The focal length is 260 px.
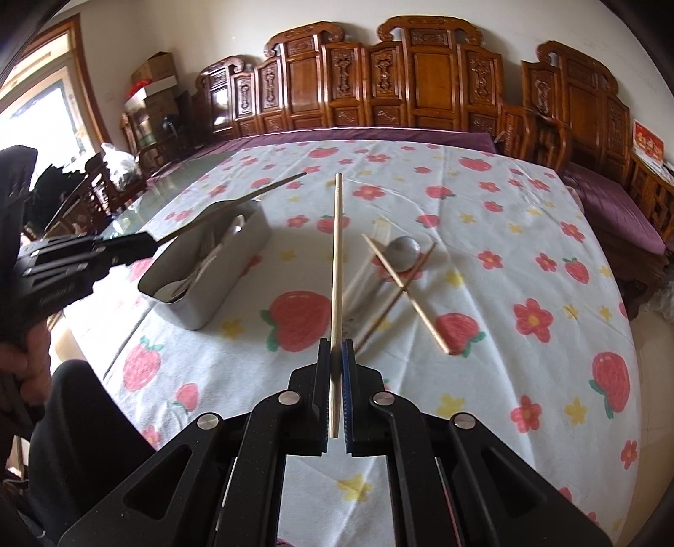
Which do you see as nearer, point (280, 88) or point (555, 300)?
point (555, 300)

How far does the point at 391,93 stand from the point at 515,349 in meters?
1.29

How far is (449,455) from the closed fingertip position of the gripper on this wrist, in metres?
0.08

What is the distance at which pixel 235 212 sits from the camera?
1.303 ft

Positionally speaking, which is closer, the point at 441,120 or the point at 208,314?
the point at 208,314

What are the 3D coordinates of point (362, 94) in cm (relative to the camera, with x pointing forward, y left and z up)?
(106.8, -13.9, 97.4)

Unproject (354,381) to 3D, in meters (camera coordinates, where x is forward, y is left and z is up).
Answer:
(0.088, -0.007, -0.035)

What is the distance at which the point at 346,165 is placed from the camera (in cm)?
53.6

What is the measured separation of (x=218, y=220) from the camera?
407 mm

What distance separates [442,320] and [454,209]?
0.710 ft

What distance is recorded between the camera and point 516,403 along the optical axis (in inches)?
6.82

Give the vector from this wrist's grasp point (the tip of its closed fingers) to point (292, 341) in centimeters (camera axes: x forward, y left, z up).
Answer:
(12.9, 4.5, -2.2)

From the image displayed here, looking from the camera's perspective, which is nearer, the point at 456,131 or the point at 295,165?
the point at 295,165

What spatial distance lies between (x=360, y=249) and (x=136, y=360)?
1.133ft

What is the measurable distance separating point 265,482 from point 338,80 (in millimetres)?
1522

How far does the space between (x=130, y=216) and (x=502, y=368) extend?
99.5 cm

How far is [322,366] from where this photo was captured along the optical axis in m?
0.10

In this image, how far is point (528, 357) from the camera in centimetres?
19.8

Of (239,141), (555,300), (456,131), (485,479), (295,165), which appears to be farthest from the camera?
(239,141)

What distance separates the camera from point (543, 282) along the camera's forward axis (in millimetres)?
252

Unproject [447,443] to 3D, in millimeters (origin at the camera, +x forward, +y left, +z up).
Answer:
(63, -34, -49)

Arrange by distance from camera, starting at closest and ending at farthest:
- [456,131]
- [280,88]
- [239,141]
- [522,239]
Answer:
1. [522,239]
2. [456,131]
3. [280,88]
4. [239,141]

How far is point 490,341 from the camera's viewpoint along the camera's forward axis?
0.724 feet

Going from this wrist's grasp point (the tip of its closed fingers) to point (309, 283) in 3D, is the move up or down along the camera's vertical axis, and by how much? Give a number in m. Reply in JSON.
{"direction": "up", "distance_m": 0.037}

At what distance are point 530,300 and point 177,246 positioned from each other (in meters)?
0.49

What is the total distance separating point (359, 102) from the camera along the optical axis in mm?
1100

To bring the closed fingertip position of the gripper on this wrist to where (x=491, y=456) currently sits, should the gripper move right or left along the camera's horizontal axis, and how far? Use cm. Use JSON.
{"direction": "right", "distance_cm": 4.3}
